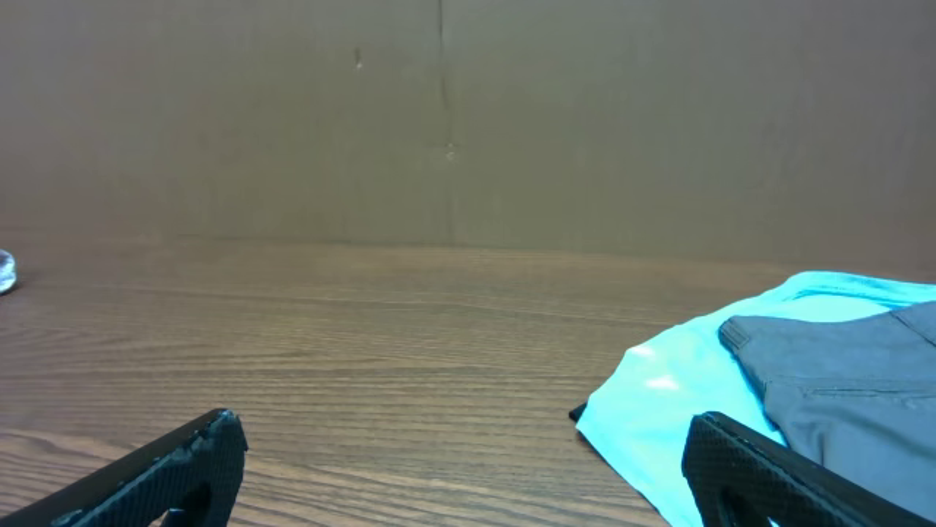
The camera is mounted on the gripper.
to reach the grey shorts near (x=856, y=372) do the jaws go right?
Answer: yep
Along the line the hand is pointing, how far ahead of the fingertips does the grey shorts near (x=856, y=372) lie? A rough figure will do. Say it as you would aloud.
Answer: two hundred fourteen millimetres
